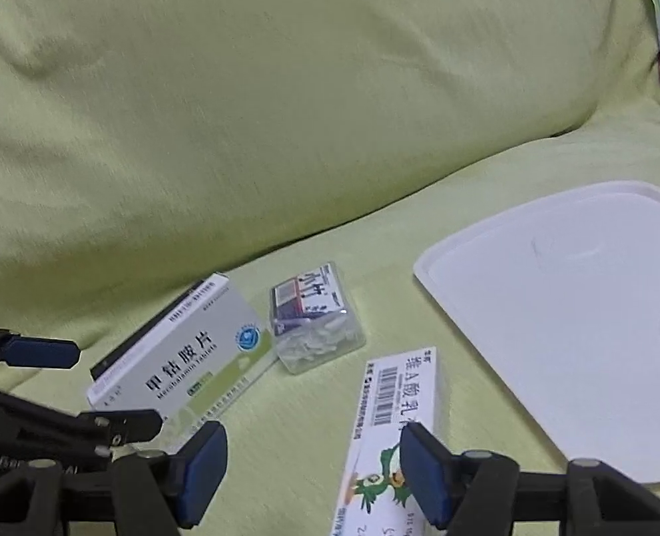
Estimate the real-world distance between the spot at pixel 508,364 and the spot at pixel 355,306. Use a full sentence. The Euclidean distance from the spot at pixel 508,364 to the spot at pixel 355,306 measures 15.0cm.
Tell me the distance from the viewpoint to the spot at pixel 86,248. Use a full sentence. The camera sees the spot at pixel 86,248 at a depth of 49.6cm.
Who's closer to the camera, the spot at pixel 204,62 or the spot at pixel 262,391? Use a full sentence. Of the spot at pixel 204,62 and the spot at pixel 262,391, the shallower in depth is the spot at pixel 262,391.
